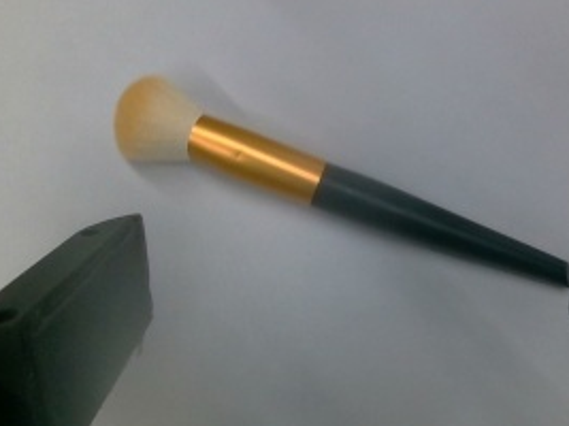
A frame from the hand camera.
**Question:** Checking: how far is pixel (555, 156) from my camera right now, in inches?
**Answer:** About 6.6 in

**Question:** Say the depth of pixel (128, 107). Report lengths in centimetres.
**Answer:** About 16.1 cm

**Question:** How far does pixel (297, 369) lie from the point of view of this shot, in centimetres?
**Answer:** About 16.8 cm

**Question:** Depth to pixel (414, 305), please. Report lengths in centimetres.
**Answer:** About 16.7 cm

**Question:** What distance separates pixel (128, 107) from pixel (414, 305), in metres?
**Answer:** About 0.122 m

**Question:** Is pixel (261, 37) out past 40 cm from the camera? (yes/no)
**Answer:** No

